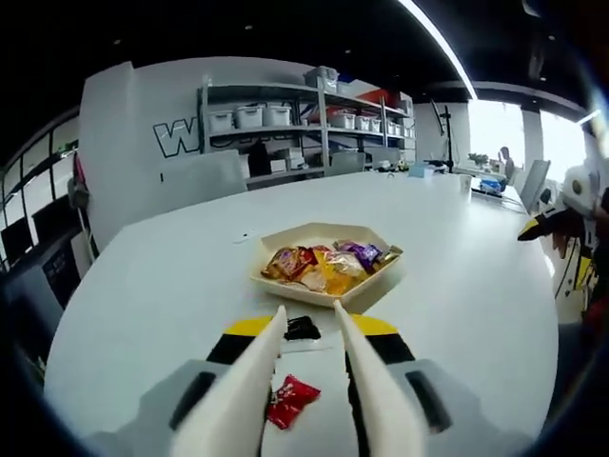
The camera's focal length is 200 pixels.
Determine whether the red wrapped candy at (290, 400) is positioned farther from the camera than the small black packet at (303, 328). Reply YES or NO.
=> NO.
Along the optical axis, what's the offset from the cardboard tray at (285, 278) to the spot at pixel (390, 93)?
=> Approximately 347.7 cm.
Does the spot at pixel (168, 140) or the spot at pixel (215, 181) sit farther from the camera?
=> The spot at pixel (168, 140).
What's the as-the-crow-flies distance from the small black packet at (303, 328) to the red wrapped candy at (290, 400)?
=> I get 7.7 cm.
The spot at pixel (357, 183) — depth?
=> 100.2 cm or so.
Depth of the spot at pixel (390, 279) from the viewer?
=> Depth: 25.4 cm.
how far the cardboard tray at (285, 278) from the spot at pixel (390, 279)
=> approx 14.1 cm
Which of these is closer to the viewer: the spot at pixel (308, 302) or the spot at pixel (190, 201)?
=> The spot at pixel (308, 302).
